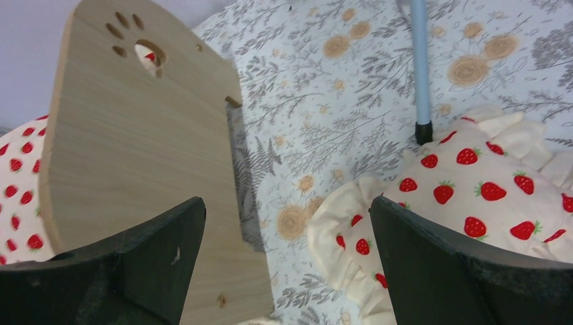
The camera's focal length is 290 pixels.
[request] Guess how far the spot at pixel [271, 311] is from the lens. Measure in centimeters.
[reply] 36.2 centimeters from the camera.
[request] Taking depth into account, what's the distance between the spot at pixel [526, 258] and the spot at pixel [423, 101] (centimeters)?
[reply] My estimate is 26.1 centimeters.
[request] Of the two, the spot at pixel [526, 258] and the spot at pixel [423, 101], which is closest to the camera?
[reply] I'd say the spot at pixel [526, 258].
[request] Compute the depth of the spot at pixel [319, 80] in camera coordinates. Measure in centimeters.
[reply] Somewhere near 43.0 centimeters.
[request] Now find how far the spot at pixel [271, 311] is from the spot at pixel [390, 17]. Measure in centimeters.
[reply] Close to 42.0 centimeters.
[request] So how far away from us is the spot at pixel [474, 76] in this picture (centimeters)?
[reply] Looks like 33.0 centimeters.
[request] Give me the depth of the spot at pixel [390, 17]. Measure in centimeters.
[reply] Somewhere near 40.2 centimeters.
